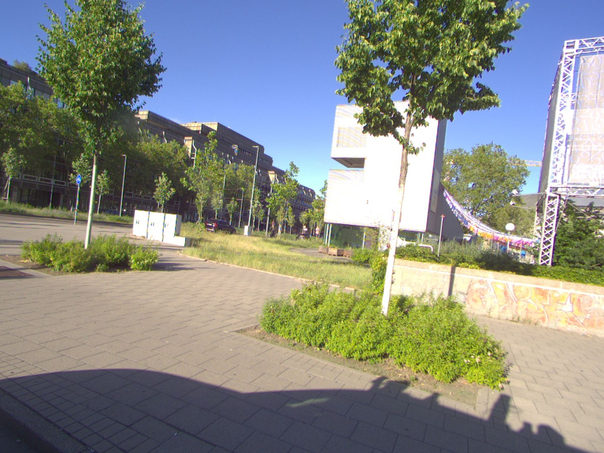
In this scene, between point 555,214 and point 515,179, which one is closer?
point 555,214

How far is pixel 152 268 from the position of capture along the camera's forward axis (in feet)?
28.5

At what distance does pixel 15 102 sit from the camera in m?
48.5

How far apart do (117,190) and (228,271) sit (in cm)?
6494

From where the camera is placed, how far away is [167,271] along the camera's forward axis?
882 cm

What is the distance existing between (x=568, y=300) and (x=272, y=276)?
659cm

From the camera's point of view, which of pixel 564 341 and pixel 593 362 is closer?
pixel 593 362

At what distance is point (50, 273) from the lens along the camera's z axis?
7190 millimetres

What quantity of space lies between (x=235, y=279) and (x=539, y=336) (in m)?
6.16

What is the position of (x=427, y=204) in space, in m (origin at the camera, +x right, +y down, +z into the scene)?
(10.55, -1.73, 31.84)

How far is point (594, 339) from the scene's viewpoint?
7.06 m

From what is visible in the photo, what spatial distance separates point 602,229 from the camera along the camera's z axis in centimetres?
1426

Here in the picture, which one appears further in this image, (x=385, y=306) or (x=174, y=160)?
(x=174, y=160)

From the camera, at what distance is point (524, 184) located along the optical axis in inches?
2876

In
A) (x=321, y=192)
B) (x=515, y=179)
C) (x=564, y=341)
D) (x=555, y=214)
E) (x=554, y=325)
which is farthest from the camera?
(x=515, y=179)

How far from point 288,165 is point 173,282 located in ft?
103

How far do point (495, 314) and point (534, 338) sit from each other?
1.57 meters

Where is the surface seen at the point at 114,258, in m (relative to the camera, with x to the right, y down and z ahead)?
(-4.27, 0.69, 8.31)

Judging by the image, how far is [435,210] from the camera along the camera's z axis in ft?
113

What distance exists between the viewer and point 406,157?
5337 mm

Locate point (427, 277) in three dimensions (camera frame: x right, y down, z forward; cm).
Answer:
(289, 113, 865)

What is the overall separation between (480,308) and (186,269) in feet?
22.9

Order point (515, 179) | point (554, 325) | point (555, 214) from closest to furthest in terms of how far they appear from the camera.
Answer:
point (554, 325), point (555, 214), point (515, 179)
